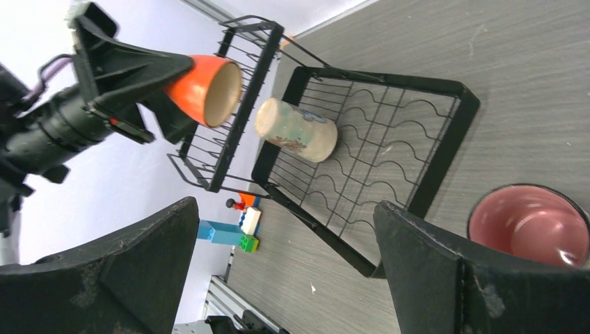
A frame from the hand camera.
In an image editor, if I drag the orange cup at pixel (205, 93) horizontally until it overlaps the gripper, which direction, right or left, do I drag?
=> right
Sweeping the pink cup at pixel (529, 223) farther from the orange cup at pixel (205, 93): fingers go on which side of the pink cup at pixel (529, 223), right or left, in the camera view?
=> left
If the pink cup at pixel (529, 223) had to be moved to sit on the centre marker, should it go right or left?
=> left
